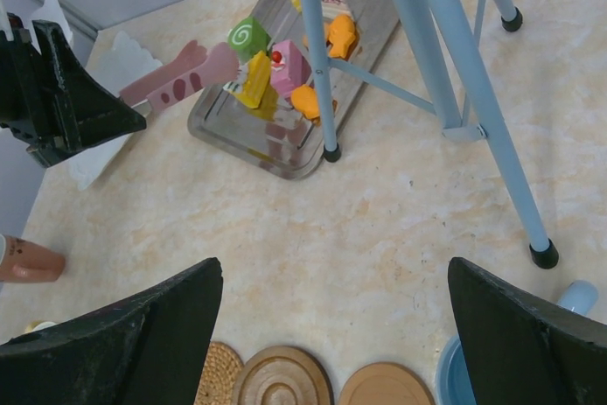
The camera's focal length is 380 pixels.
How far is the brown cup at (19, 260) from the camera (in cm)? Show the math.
Actual size: about 6.2 cm
Edge pixels: (18, 282), (21, 239)
Size in pixels = sqrt((21 - 18)^2 + (282 - 239)^2) = 43 px
Distance = focal length * actual size / size in pixels = 380 * 6.2 / 43 = 54.8 cm
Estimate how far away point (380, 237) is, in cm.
38.8
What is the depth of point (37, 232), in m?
0.67
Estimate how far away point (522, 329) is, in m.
0.09
